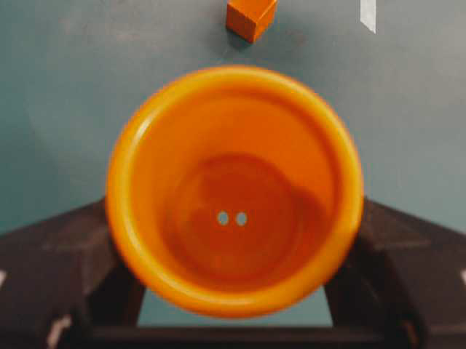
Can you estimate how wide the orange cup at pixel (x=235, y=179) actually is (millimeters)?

57 millimeters.

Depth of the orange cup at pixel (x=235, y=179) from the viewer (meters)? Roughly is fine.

0.16 meters.

